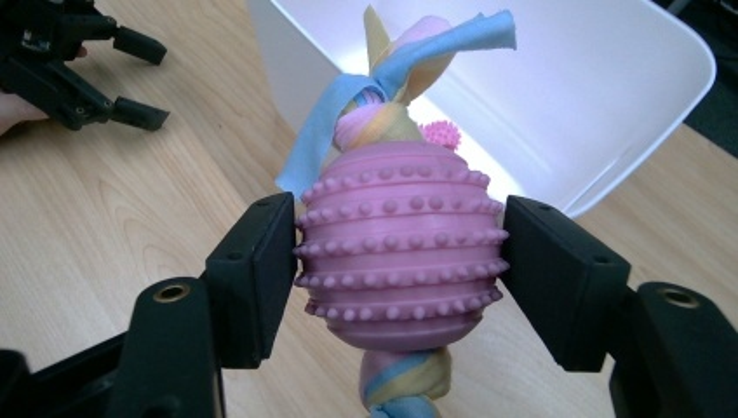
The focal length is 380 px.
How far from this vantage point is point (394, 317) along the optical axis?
2.97 inches

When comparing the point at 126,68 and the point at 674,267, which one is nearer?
the point at 674,267

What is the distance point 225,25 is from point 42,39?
0.542ft

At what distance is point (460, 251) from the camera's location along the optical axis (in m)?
0.080

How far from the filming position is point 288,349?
10.52 inches

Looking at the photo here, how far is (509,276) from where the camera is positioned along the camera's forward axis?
9.6 centimetres

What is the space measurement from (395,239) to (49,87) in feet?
1.051

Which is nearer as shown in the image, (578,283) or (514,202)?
(578,283)

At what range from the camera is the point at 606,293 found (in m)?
0.069

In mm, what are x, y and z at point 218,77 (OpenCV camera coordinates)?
(-146, -128, 367)

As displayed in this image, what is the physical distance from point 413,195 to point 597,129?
266 mm

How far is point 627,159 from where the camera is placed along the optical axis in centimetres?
21.3

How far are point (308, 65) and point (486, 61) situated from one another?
193 mm

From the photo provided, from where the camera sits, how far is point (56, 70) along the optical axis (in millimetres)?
280

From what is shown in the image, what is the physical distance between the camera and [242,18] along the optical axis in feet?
1.321

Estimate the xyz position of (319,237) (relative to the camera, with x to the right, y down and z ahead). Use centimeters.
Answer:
(-1.1, 0.6, 8.5)

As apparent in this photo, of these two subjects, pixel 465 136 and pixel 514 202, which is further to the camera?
pixel 465 136
